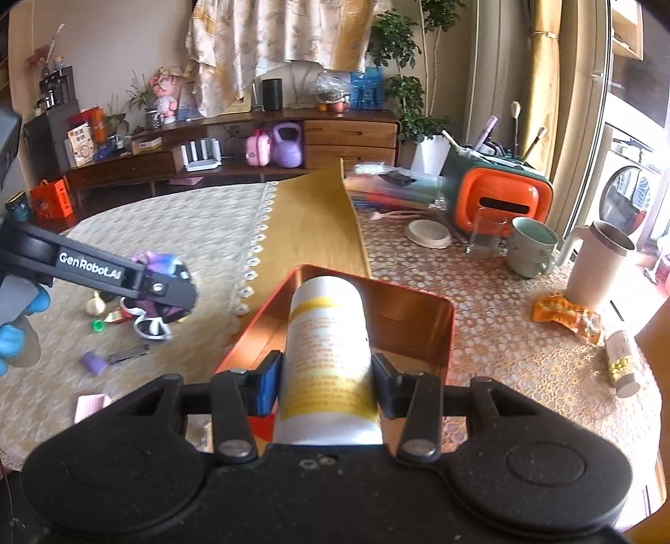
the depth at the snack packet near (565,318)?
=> roughly 13.9 inches
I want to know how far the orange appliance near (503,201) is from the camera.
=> roughly 18.5 inches
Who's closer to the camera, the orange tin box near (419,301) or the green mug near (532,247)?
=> the orange tin box
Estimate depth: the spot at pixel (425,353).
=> roughly 13.3 inches
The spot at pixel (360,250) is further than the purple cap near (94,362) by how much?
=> roughly 7.7 inches
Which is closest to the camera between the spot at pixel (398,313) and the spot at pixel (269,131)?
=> the spot at pixel (398,313)
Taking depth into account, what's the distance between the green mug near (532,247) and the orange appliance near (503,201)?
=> roughly 4.2 inches
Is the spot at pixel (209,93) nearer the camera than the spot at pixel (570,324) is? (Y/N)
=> N
